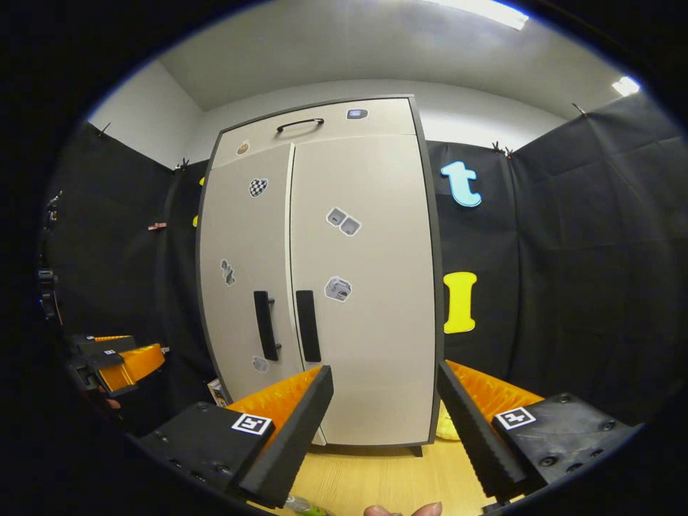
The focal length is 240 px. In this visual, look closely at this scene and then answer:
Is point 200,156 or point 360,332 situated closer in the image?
point 360,332

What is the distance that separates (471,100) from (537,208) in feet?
4.312

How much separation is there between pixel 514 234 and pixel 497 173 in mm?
391

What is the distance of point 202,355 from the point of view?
2.975 ft

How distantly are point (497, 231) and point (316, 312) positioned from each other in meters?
0.977

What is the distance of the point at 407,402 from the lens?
353 millimetres

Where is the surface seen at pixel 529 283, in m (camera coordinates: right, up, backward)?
(0.861, -0.132, -0.810)

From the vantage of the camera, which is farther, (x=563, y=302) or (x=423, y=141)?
(x=563, y=302)

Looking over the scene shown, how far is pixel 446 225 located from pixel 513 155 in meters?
0.690

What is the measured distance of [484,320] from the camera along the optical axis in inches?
35.03

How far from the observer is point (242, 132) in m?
0.491

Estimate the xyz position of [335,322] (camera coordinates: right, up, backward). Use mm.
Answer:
(-17, -123, -377)

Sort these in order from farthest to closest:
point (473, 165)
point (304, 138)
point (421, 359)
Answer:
point (473, 165)
point (304, 138)
point (421, 359)

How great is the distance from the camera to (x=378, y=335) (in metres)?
0.366

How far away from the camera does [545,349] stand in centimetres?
65.3

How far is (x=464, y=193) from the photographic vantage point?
37.12 inches

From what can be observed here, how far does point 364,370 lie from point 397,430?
0.208 metres

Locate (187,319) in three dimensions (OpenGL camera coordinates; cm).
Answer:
(-80.1, -33.2, -92.2)

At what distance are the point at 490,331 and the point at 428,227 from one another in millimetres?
875

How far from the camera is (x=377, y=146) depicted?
0.405 meters

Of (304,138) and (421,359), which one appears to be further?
(304,138)

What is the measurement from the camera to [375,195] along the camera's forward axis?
39.0 centimetres

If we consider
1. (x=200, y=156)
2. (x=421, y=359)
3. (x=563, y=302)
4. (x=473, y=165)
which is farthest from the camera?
(x=200, y=156)
